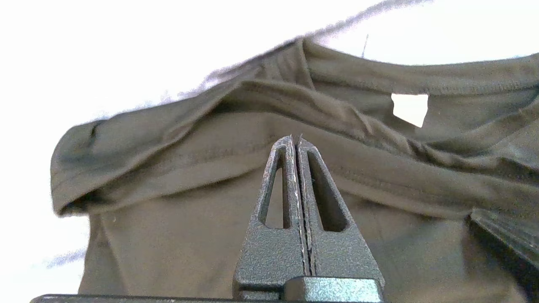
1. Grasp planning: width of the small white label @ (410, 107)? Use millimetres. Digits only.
25
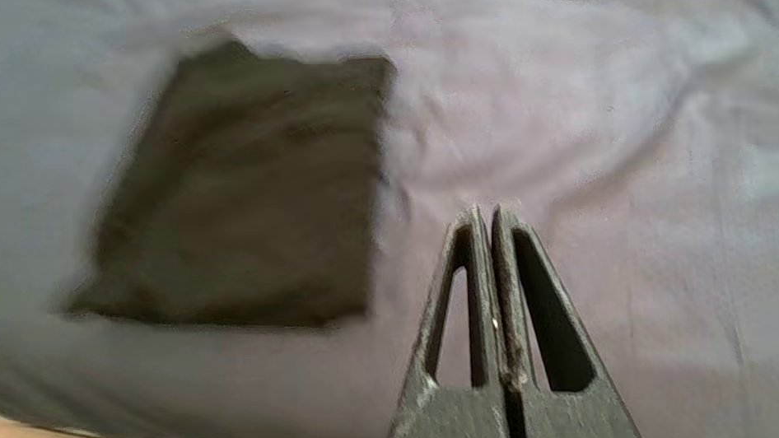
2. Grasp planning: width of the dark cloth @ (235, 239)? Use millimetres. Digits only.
213
